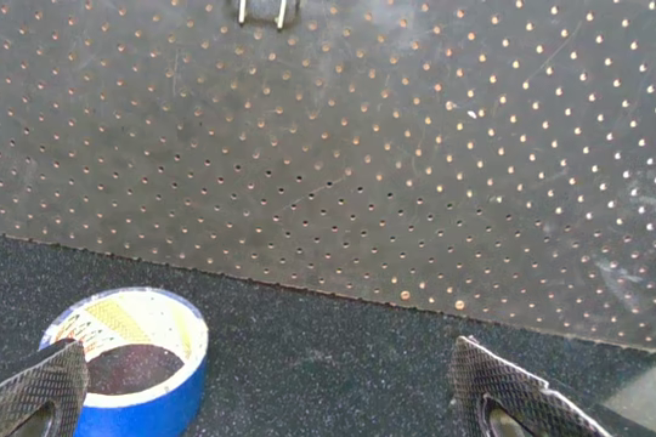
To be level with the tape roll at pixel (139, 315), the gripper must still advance 129 millimeters.
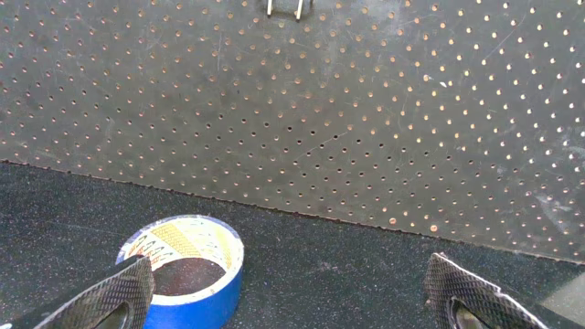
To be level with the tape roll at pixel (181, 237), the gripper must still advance 127 millimeters.
